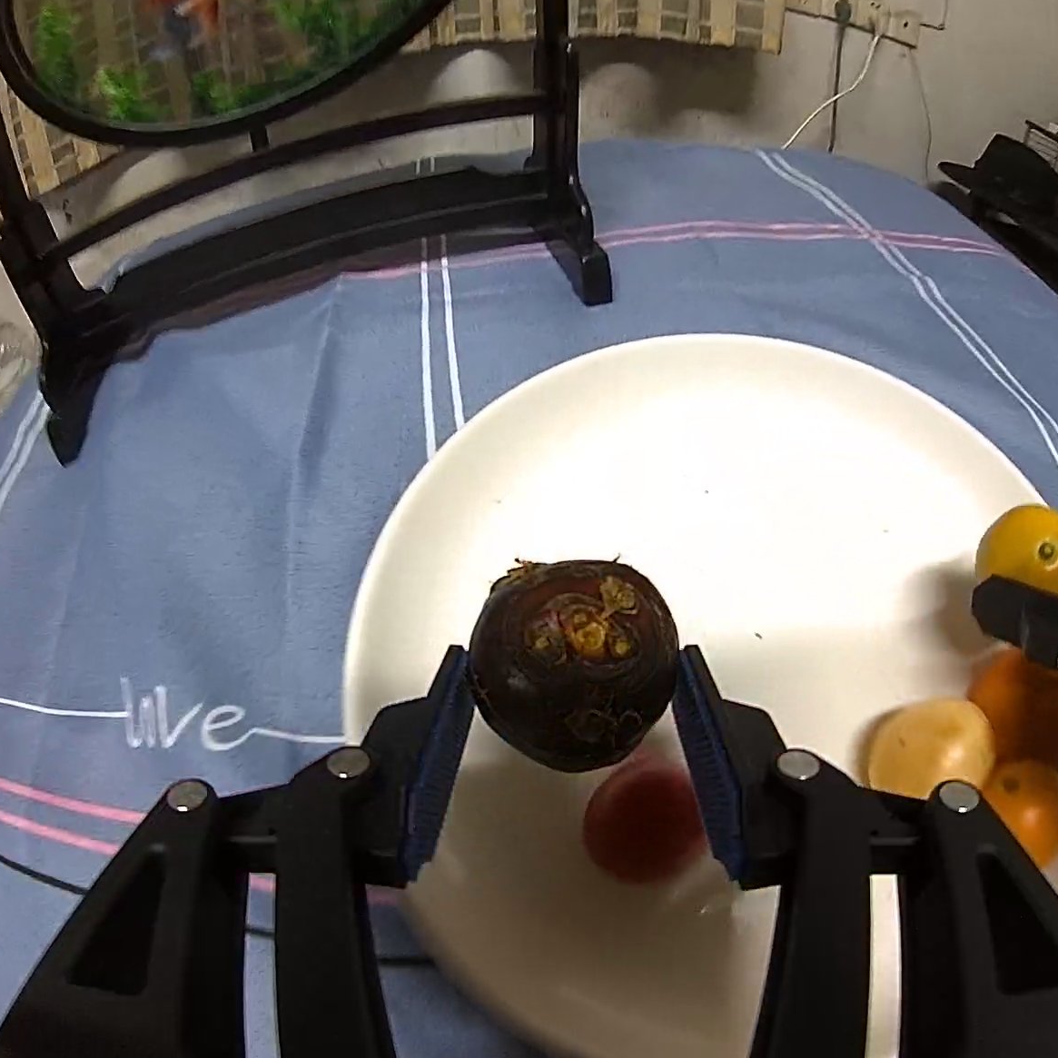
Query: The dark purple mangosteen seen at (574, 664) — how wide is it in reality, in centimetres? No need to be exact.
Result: About 4 centimetres.
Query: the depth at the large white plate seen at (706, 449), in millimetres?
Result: That's 205 millimetres.
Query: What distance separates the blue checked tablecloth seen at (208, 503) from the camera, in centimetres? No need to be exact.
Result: 20 centimetres or so.
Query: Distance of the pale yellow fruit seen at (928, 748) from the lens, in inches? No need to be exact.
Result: Maybe 4 inches.
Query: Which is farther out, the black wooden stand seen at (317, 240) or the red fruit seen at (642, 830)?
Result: The black wooden stand is the more distant one.
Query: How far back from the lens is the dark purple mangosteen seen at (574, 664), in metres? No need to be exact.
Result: 0.10 metres from the camera.
